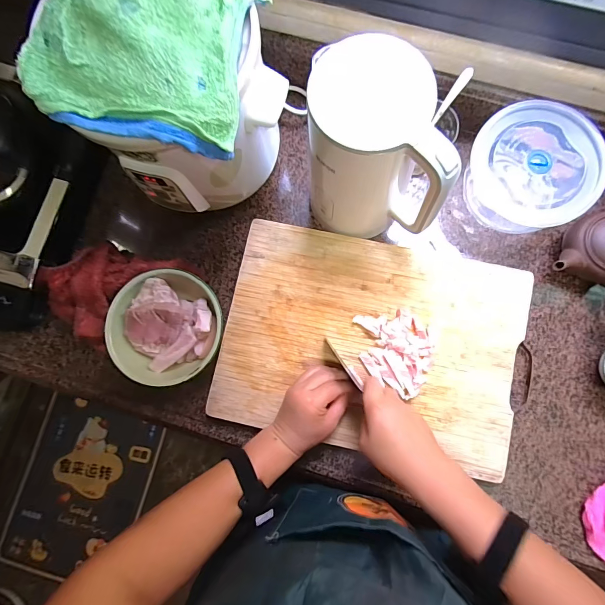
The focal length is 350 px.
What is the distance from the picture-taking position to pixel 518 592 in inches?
10.65

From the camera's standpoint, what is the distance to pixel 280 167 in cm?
59.4

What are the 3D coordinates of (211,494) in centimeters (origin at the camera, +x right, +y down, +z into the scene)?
(-9.9, 21.1, 38.3)

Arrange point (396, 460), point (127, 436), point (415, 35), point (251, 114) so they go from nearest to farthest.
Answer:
point (396, 460) → point (251, 114) → point (415, 35) → point (127, 436)

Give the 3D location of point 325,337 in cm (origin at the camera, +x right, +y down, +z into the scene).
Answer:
(3.7, 5.4, 52.2)

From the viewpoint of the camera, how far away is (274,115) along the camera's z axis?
0.433 metres

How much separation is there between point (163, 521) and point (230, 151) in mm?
385

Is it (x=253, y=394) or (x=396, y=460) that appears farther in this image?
(x=253, y=394)

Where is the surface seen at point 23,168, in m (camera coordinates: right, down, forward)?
(-0.412, -0.198, 0.542)

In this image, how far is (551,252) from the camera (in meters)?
0.525

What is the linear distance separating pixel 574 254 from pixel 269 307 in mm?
455

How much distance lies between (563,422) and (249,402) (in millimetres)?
468

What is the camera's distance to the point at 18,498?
126.1cm

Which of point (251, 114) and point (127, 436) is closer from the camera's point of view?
point (251, 114)

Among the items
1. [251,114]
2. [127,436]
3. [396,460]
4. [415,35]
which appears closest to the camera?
[396,460]

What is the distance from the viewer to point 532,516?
474 millimetres

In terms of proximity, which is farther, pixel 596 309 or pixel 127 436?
pixel 127 436

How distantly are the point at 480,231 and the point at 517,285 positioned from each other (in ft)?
0.343

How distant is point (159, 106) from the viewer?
354 millimetres

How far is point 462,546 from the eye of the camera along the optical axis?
0.302 meters

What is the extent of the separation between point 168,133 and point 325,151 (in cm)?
16.6

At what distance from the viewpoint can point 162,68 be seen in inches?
13.86

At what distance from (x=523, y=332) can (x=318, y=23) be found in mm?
544
